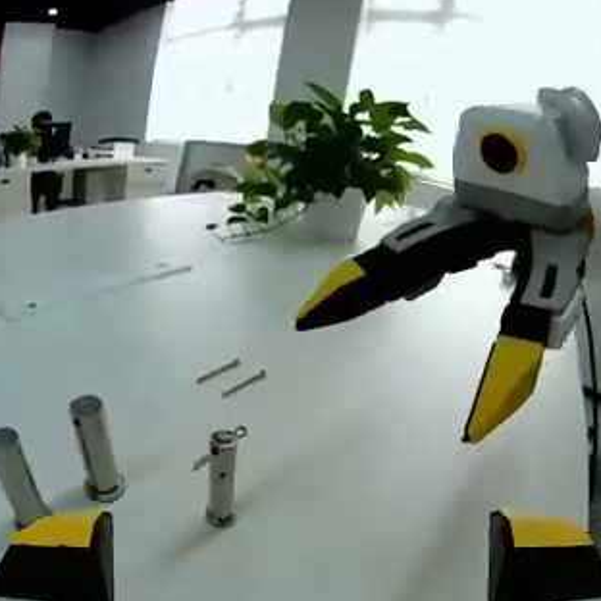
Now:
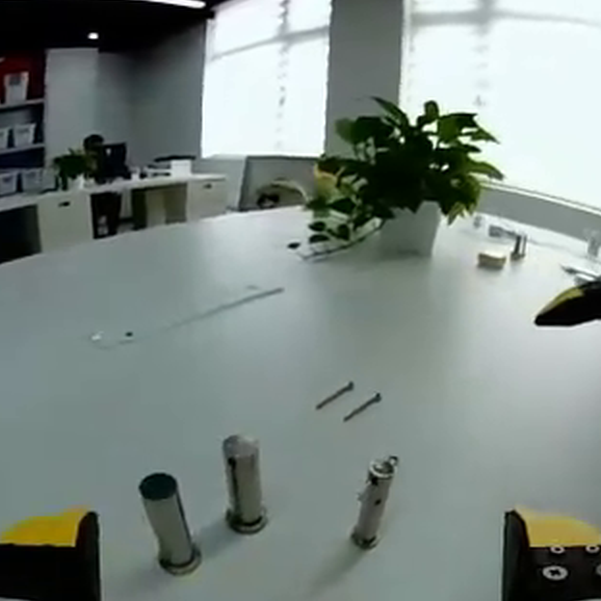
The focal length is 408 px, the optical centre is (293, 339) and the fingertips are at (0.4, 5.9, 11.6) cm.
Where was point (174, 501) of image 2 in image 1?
[17, 457]
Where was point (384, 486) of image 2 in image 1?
[228, 458]
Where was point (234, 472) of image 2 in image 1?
[81, 434]
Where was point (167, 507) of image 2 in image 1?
[13, 464]
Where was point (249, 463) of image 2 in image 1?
[95, 425]
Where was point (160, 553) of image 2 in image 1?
[16, 515]
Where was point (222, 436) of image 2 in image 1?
[73, 398]
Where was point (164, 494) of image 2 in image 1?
[7, 448]
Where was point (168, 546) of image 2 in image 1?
[19, 506]
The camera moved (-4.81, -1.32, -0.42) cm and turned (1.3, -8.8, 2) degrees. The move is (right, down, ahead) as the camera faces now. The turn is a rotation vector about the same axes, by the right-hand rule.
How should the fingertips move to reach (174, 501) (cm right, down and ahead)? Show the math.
In image 1: (17, 457)
Lens distortion: too large to triangulate
Depth: about 17.9 cm
Right of the camera: about -5.8 cm
Down from the camera: about 7.8 cm
From the fingertips = (right, down, depth) - fingertips = (-5.8, 7.8, 17.9) - (0.4, 5.9, 11.6) = (-6.2, 1.9, 6.3) cm
Is that point where the fingertips would close? no
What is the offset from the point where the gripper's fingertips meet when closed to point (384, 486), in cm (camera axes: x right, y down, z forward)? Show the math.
In image 1: (228, 458)
Lens distortion: too large to triangulate
Depth: about 19.9 cm
Right of the camera: about 4.7 cm
Down from the camera: about 7.7 cm
From the fingertips = (right, down, depth) - fingertips = (4.7, 7.7, 19.9) - (0.4, 5.9, 11.6) = (4.3, 1.8, 8.3) cm
Is that point where the fingertips would close? no
